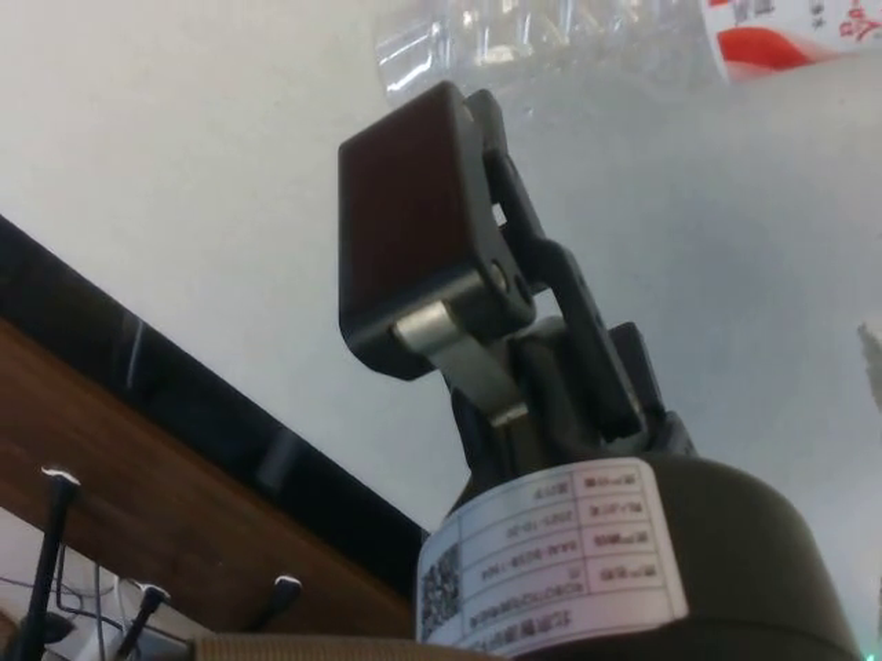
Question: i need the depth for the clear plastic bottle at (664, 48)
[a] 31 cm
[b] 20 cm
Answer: a

